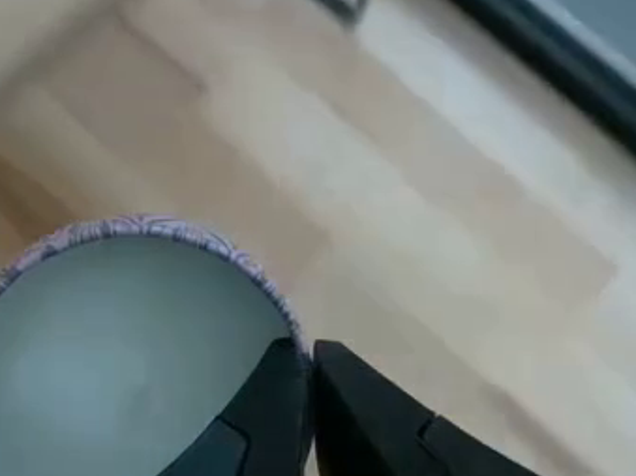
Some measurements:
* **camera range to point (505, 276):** 30 cm
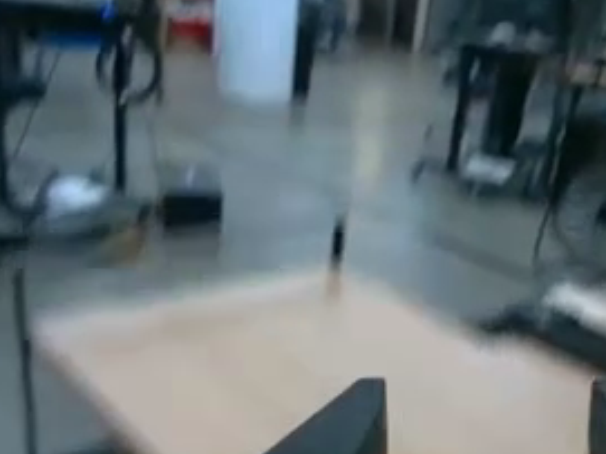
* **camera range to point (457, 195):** 410 cm
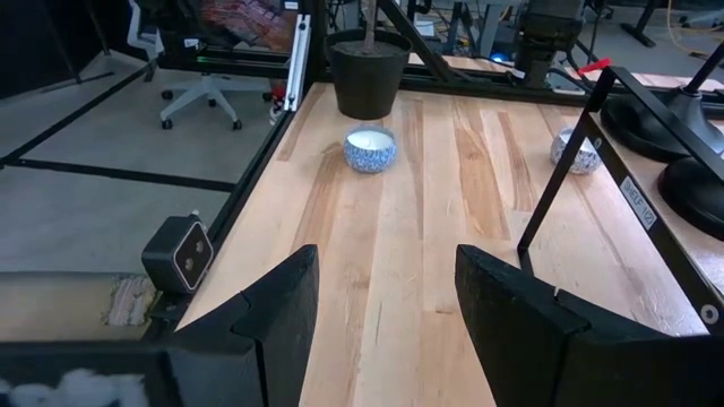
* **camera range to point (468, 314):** 10 cm
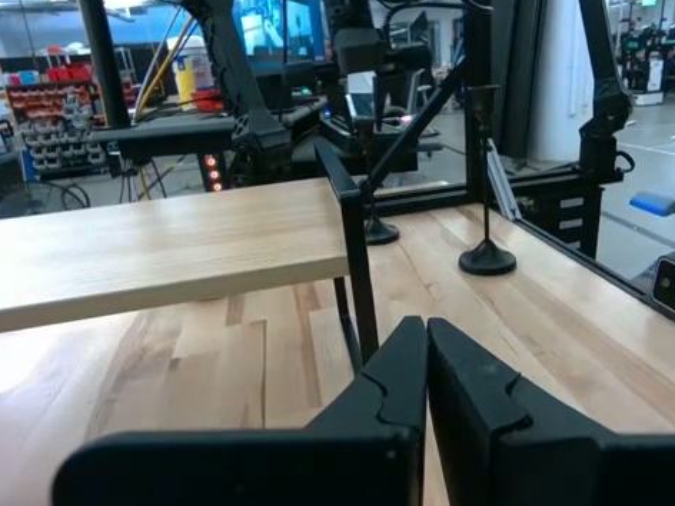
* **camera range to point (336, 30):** 56 cm
